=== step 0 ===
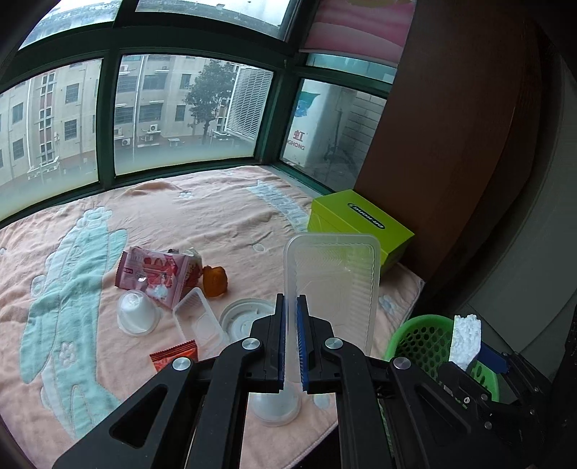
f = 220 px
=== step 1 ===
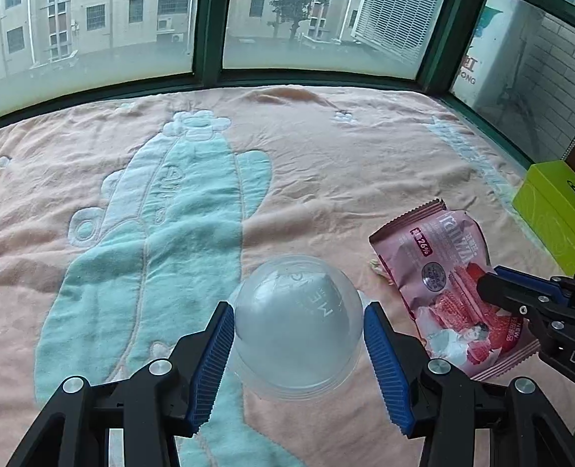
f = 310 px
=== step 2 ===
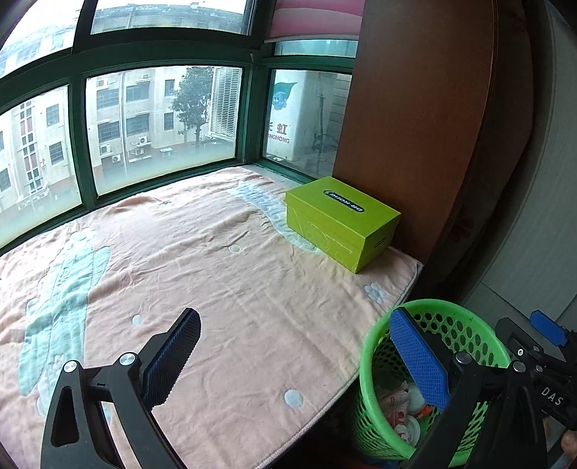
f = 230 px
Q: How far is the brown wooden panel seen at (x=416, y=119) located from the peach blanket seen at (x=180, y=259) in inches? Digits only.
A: 21
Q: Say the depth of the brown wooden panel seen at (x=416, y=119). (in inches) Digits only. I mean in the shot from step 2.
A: 15
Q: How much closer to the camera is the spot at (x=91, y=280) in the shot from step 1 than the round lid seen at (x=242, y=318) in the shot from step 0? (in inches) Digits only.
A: 3
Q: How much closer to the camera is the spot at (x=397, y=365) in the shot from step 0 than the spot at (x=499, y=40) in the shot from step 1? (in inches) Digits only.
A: 24
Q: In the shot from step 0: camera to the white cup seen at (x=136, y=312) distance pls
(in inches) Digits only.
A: 9
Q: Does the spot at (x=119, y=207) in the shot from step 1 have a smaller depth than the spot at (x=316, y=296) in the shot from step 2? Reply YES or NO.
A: YES
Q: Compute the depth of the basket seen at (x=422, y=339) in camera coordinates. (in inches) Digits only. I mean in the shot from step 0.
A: 14
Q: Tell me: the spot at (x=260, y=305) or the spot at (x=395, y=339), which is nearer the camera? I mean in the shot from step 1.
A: spot at (x=395, y=339)
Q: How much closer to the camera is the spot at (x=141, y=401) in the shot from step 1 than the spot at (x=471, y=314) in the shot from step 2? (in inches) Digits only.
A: 9
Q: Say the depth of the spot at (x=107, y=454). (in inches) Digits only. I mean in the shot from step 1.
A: 2
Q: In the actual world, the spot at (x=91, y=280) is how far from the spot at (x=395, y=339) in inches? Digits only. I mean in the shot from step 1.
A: 10
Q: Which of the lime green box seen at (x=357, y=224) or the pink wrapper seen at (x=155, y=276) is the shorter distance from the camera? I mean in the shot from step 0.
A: pink wrapper
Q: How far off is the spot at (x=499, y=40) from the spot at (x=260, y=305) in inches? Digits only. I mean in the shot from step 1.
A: 44
